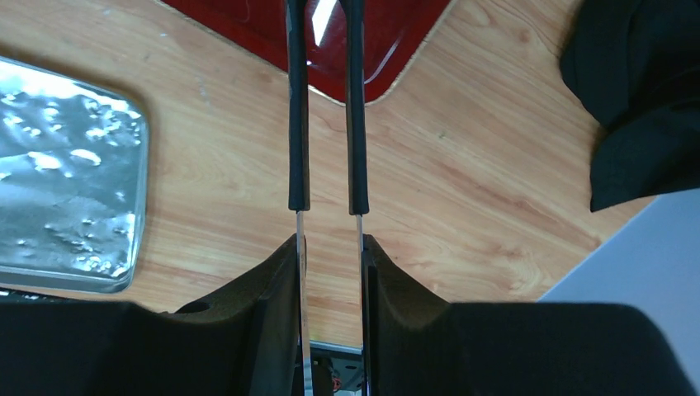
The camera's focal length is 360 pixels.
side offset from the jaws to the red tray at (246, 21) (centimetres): left: 5.5
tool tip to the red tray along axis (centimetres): 13.6
